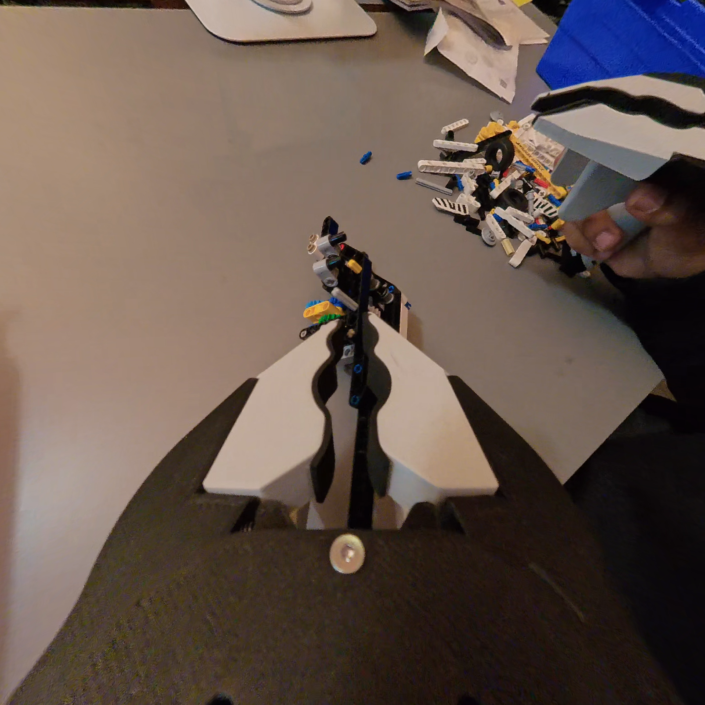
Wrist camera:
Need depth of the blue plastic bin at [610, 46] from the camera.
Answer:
The blue plastic bin at [610, 46] sits about 14.7 in away.
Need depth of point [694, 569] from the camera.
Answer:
Point [694, 569] sits about 6.9 in away.
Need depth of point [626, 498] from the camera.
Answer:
Point [626, 498] sits about 8.6 in away.
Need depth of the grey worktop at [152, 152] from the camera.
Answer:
The grey worktop at [152, 152] sits about 9.4 in away.
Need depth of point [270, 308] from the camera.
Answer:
Point [270, 308] sits about 8.3 in away.
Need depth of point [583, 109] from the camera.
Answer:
Point [583, 109] sits about 5.8 in away.
